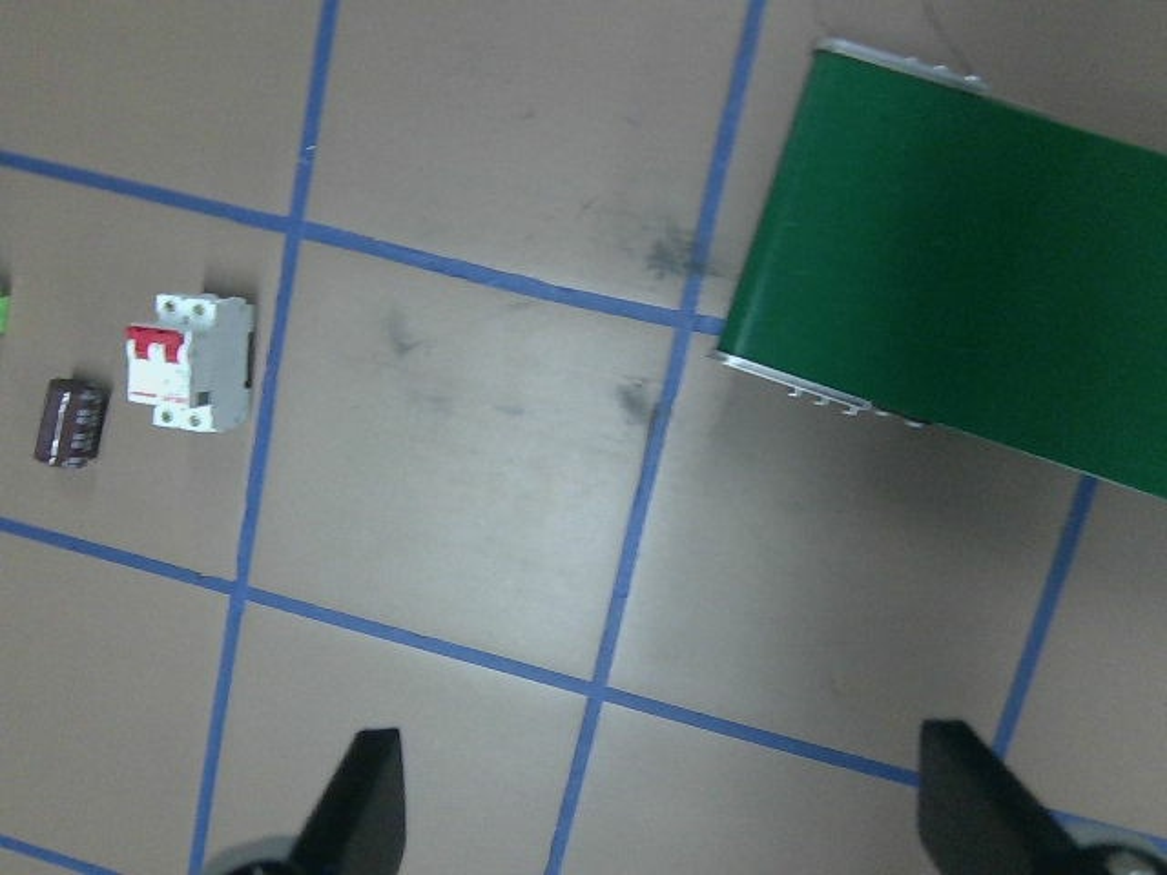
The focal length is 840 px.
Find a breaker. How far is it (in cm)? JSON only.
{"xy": [192, 361], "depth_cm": 47.3}
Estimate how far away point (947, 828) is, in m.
0.134
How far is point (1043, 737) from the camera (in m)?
0.503
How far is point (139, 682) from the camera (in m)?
0.565
